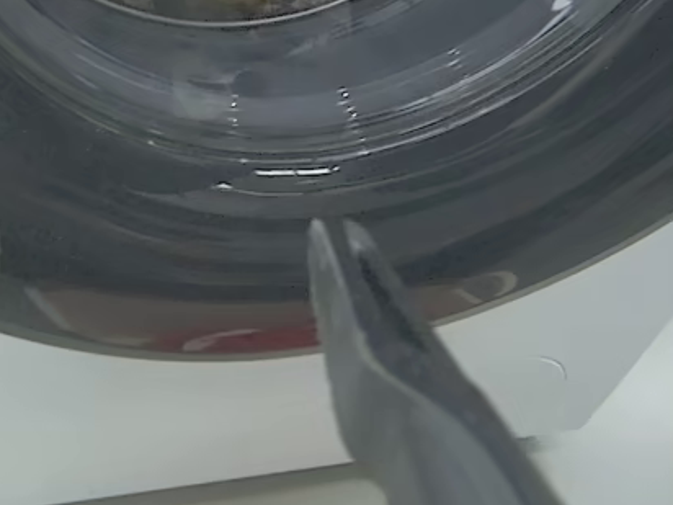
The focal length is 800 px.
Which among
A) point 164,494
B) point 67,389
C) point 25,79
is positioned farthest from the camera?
point 164,494

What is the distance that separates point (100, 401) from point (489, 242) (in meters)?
0.22

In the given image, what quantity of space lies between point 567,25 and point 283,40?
0.397ft

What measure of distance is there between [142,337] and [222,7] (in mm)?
148

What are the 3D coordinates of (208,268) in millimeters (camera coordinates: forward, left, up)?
(344, 55, -7)

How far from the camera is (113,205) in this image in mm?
315

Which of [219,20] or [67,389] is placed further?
[67,389]

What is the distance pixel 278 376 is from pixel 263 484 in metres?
0.18

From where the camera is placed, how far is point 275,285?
1.181ft

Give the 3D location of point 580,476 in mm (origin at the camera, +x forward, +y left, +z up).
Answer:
(710, -194, -182)

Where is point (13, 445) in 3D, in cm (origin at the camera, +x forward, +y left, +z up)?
(43.8, 18.5, -11.4)

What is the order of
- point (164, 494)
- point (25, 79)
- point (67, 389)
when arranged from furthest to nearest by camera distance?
point (164, 494) → point (67, 389) → point (25, 79)

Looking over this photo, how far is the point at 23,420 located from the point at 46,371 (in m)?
0.04

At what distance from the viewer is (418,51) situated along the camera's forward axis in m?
0.36

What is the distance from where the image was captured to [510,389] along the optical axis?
559mm

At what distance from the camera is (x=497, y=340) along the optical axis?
1.678 ft

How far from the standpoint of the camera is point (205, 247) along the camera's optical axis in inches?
13.37

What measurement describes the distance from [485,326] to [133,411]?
0.691 feet

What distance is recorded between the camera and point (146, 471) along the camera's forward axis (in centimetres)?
50.2

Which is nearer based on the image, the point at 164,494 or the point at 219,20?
the point at 219,20

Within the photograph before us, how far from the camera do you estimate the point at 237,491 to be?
595mm

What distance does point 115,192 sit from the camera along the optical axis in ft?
1.03
